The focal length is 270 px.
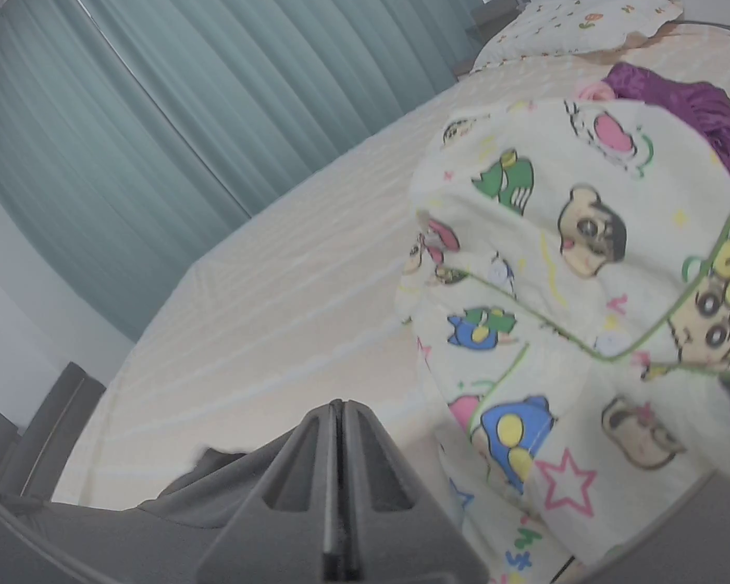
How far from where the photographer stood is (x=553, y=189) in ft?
0.402

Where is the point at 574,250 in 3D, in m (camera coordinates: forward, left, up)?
(0.120, -0.108, 0.019)

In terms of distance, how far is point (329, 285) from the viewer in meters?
0.344

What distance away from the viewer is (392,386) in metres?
0.197

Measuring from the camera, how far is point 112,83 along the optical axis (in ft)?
2.587

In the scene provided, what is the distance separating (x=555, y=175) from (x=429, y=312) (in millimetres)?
115

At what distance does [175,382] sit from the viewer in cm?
38.1

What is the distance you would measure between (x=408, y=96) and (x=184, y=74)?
114.9 cm

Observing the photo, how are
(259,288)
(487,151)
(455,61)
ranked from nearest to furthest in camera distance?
(487,151) < (259,288) < (455,61)

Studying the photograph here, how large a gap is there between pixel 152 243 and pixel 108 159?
0.601m

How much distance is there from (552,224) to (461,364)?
89mm

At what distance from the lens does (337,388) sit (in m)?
0.221

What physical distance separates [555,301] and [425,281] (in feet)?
0.348

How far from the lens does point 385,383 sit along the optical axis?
0.202 m

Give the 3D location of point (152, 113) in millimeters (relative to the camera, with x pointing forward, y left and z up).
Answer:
(960, 1091, 923)

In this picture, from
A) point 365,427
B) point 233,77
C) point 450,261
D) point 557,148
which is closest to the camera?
point 365,427

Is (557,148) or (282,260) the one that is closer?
(557,148)

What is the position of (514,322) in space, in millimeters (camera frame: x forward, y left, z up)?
(145, -85, -18)

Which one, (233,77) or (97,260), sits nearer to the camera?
(233,77)

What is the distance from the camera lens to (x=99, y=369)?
1453 mm

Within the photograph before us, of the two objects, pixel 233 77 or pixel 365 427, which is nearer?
pixel 365 427

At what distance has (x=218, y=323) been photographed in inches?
17.82

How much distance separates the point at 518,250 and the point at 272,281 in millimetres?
398
